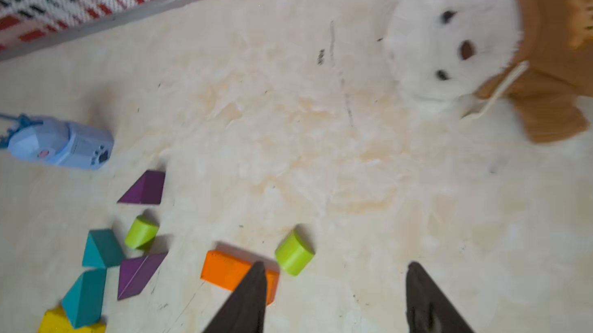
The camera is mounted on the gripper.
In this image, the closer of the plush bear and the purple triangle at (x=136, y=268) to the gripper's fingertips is the plush bear.
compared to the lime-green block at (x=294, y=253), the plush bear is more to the right in this shot.
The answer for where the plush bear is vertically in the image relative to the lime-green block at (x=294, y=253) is up.
